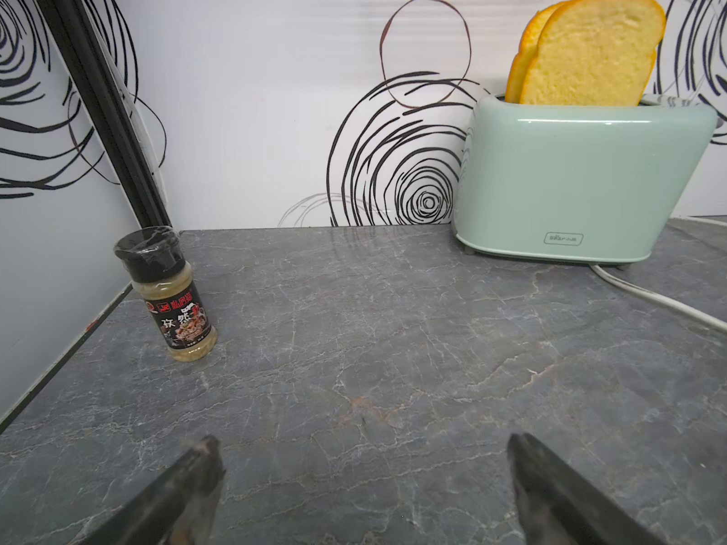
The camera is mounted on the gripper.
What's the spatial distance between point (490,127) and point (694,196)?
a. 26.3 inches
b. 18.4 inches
b.
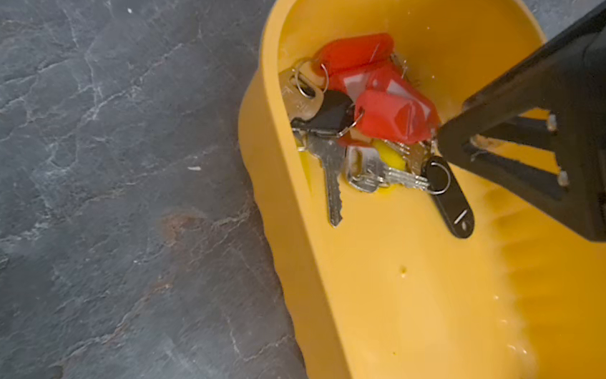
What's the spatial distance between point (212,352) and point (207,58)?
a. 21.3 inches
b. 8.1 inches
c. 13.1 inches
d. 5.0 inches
d.
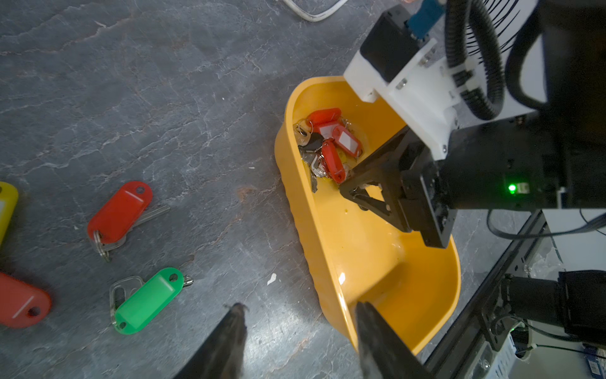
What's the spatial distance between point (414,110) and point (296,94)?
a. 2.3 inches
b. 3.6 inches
b.
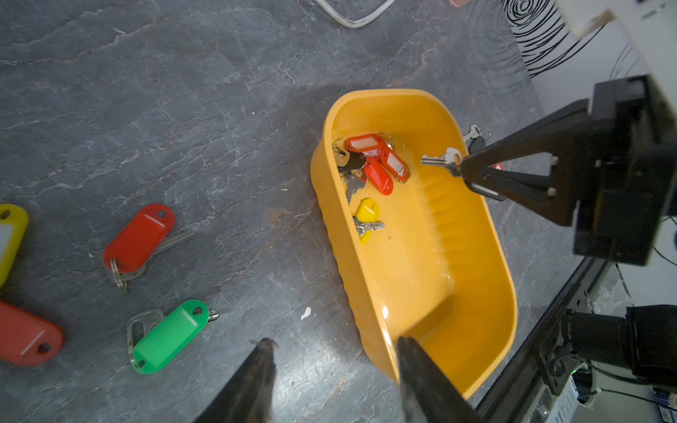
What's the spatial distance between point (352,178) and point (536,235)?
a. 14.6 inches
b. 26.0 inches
a.
